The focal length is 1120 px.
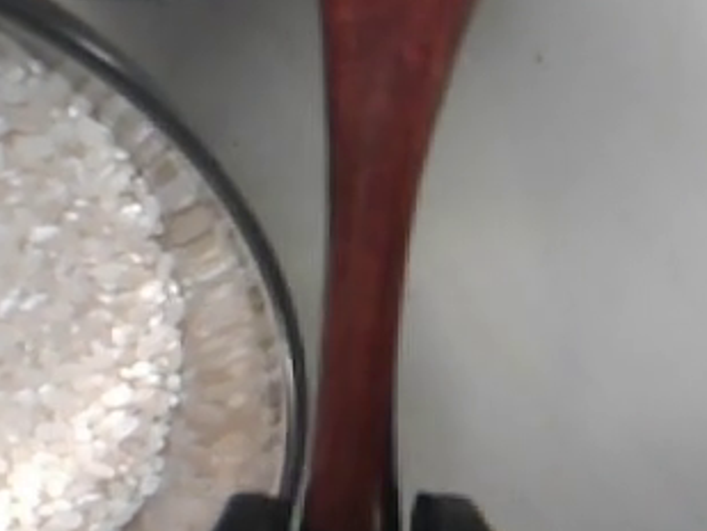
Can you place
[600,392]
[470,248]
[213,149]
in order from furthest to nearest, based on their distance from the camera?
1. [600,392]
2. [470,248]
3. [213,149]

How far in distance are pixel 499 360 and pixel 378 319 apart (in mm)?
155

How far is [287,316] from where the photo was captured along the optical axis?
148mm

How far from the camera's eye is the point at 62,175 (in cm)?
16.1

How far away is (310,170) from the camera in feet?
0.705

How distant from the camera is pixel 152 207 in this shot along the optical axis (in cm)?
16.9

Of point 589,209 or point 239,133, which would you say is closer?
point 239,133

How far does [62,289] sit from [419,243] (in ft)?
0.275

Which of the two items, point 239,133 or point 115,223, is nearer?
point 115,223

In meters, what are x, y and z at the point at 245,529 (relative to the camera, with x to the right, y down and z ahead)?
(-0.010, 0.025, 0.105)

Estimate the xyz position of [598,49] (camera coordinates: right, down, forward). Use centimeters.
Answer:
(4.8, -4.3, 22.4)

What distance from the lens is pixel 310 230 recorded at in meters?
0.220

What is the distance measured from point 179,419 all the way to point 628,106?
0.113 m

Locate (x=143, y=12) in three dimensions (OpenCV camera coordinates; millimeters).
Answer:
(-36, -43, 194)

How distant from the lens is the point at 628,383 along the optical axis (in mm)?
264

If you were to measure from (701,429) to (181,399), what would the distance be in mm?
149

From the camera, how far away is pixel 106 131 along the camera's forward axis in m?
0.161

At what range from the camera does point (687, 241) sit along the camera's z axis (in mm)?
252

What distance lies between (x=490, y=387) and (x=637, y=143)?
62 mm

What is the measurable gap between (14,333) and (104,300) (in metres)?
0.014

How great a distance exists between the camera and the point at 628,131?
0.769ft

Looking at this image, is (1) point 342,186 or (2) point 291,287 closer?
(1) point 342,186

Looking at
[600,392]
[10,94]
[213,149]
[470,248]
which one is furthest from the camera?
[600,392]
